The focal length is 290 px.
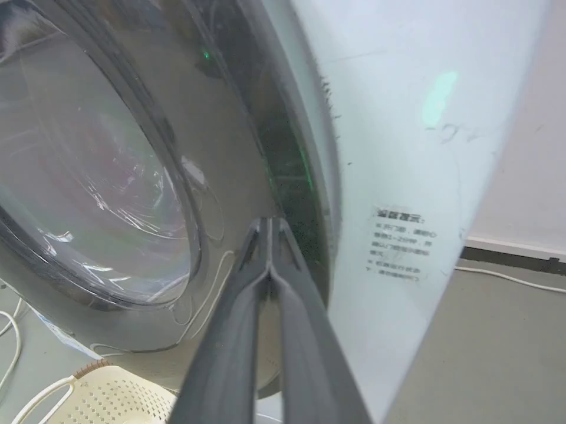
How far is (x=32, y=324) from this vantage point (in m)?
0.65

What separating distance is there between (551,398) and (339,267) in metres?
0.62

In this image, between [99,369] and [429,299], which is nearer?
[429,299]

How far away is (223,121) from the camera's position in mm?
109

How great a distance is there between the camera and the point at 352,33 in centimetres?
11.1

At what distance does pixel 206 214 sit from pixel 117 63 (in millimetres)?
77

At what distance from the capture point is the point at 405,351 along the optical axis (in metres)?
0.21

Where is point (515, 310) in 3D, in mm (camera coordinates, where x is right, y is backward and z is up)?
(512, -658, -217)

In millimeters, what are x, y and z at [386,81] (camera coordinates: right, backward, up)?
(41, -116, 52)

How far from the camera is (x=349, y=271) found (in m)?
0.18

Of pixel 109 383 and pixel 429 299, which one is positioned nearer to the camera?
pixel 429 299

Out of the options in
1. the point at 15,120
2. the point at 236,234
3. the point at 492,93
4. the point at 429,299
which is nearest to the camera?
the point at 492,93

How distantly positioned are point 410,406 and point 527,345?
0.938 feet

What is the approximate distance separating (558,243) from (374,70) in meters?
0.82

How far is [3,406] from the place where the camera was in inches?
19.63

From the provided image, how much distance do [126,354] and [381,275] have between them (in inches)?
10.42

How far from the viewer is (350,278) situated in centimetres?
18.2

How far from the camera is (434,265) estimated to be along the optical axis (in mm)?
157

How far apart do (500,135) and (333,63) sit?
7.1 cm

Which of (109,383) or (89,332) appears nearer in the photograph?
(89,332)

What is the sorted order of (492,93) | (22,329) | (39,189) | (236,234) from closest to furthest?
1. (492,93)
2. (236,234)
3. (39,189)
4. (22,329)

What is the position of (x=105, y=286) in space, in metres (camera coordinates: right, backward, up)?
(-0.196, -0.305, -0.083)

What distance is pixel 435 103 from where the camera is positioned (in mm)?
115
